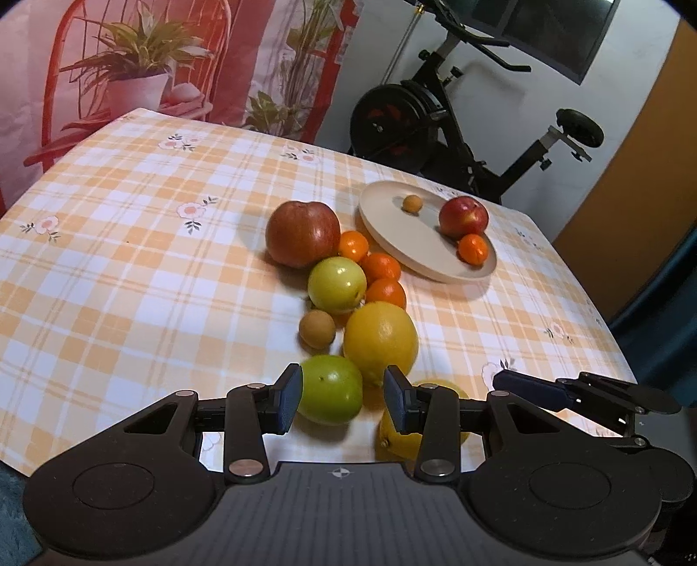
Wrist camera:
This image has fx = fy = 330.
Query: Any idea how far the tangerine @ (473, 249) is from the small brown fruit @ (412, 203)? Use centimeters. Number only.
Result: 10.6
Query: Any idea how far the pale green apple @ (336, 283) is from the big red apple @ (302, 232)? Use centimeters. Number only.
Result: 5.1
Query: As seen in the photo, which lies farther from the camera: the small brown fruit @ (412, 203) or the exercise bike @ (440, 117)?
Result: exercise bike
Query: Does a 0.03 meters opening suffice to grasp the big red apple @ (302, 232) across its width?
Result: Nope
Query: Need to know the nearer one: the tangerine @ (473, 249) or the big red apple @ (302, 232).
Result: big red apple
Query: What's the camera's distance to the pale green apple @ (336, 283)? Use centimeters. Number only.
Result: 24.9
